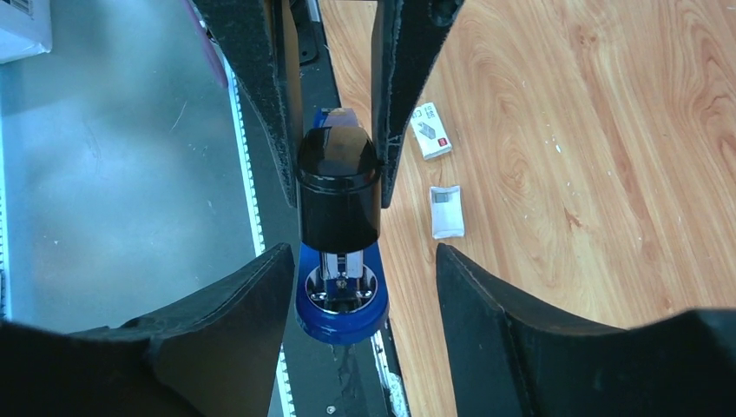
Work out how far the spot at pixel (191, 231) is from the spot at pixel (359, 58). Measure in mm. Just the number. 285
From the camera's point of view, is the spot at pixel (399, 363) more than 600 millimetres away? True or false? false
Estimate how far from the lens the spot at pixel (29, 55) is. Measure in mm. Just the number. 516
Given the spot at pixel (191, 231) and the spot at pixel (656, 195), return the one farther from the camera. spot at pixel (191, 231)
